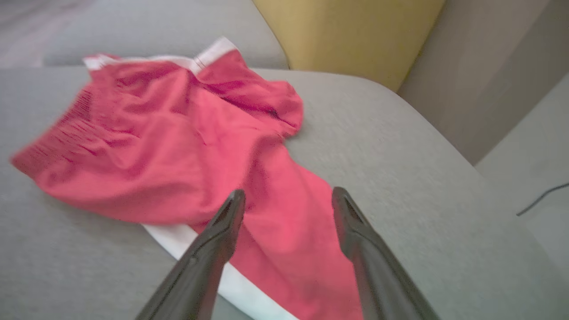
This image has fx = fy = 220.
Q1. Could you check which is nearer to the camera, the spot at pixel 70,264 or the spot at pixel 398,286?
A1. The spot at pixel 398,286

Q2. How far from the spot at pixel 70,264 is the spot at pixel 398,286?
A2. 18.6 cm

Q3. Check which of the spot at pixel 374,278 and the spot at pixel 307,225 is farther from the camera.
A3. The spot at pixel 307,225

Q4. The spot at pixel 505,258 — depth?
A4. 20.3 cm

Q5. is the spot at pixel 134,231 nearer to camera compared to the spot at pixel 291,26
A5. Yes

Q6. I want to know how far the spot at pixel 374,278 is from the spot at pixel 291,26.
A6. 62.1 cm

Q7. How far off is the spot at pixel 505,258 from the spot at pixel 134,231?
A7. 32.5 cm

